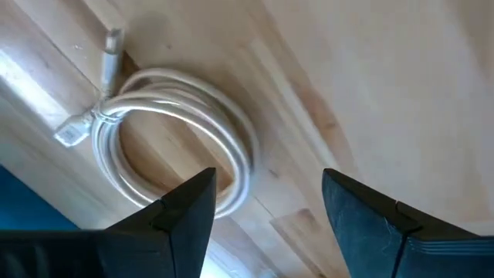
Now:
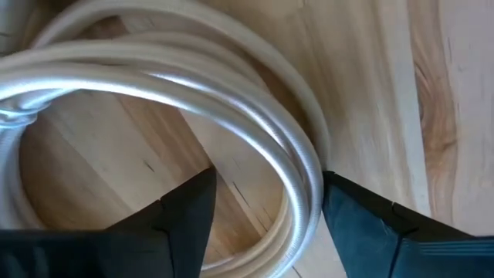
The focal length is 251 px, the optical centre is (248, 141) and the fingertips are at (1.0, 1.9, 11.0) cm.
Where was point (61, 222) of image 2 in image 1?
[145, 173]
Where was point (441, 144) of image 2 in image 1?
[326, 124]
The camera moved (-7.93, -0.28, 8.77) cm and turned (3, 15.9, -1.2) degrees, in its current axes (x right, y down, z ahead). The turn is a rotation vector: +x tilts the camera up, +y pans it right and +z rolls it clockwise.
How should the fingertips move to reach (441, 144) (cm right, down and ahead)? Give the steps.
In image 1: (326, 124)
Lens distortion: small
Corrected for the turn = (326, 124) rotated by (-3, -15.9, 1.2) degrees = (254, 139)
Shift in x = 254 − 441 = -187 px
Pixels from centre = 254 − 248 = 6 px
Depth = (focal length × move right − pixels from centre × move ahead) ÷ shift = (251 × (-7.93) − 6 × 8.77) ÷ (-187) = (-1990.43 − 52.62) ÷ (-187) = -2043.05 ÷ (-187) = 10.9 cm
Right of the camera = (x − centre x) × depth ÷ focal length = (441 − 248) × 10.9 ÷ 251 = 8.4 cm
Down from the camera = (y − centre y) × depth ÷ focal length = (144 − 141) × 10.9 ÷ 251 = 0.1 cm
From the fingertips = (right, down, depth) − fingertips = (8.4, 0.1, 10.9) − (1.0, 1.9, 11.0) = (7.4, -1.8, -0.1) cm
Would closing now pinch that exact spot? no
